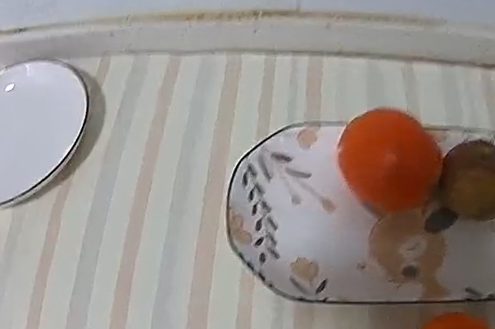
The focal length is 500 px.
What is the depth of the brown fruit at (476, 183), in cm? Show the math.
True size ~ 6.3 cm
Edge pixels: (468, 219), (486, 141)
Size in the image = sqrt((486 - 468)**2 + (219 - 141)**2) = 80 px
Distance = focal length * true size / size in the image = 500 * 6.3 / 80 = 39.4 cm
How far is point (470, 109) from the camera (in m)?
0.473
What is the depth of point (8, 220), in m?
0.402
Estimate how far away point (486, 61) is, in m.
0.494
